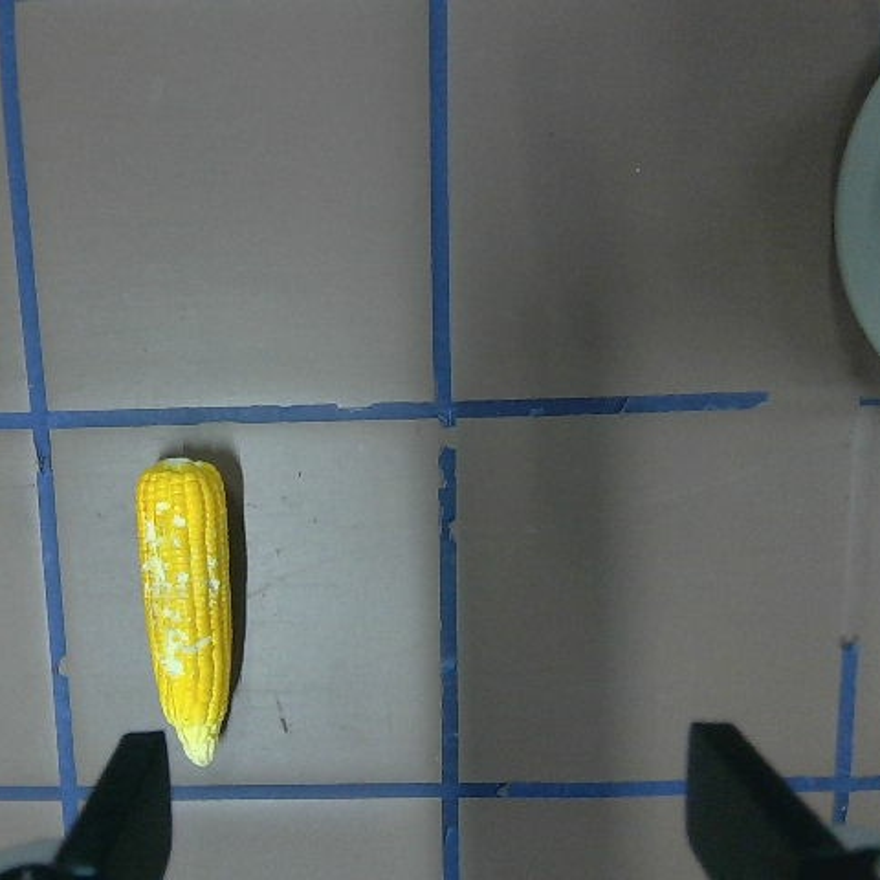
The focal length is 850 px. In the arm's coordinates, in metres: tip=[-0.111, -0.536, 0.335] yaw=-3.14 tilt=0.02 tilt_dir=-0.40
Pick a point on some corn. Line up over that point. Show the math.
Corn: at (187, 613)
Where the gripper would land: (393, 481)
Gap right in the picture ≈ -0.113 m
Gap up in the picture ≈ -0.065 m
Picture right, in the arm's axes = (cos(yaw), sin(yaw)) = (cos(-3.14), sin(-3.14)) = (-1.000, -0.002)
Picture up, in the arm's axes = (-sin(yaw), cos(yaw)) = (0.002, -1.000)
Move = gap right · picture right + gap up · picture up = -0.113 · (-1.000, -0.002) + (-0.065) · (0.002, -1.000) = (0.113, 0.065) m
Goal = tip + move = (-0.111, -0.536) + (0.113, 0.065) = (0.002, -0.471) m
Length of the move = √(0.113² + 0.065²) = 0.130 m
Lined up before the move (within 0.02 m)? 0.130 ≥ 0.02, so no
